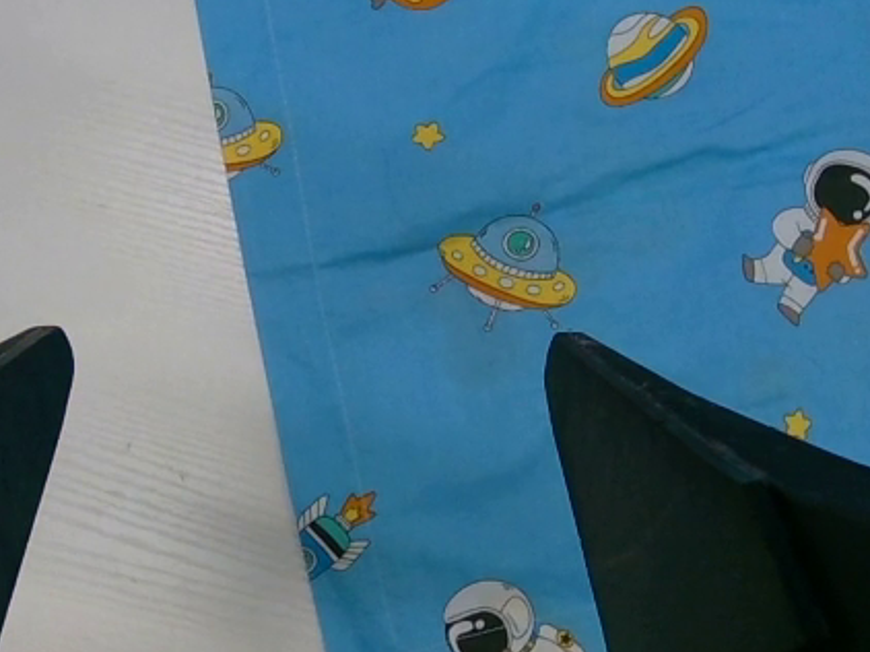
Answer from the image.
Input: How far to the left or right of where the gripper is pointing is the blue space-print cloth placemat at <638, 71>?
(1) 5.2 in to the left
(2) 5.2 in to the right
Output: 2
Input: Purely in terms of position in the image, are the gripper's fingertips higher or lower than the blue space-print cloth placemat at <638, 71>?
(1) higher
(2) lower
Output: 2
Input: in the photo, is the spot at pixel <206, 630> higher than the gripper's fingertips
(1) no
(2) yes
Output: 1
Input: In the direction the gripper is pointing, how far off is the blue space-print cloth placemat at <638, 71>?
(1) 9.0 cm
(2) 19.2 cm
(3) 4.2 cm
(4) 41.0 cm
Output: 2
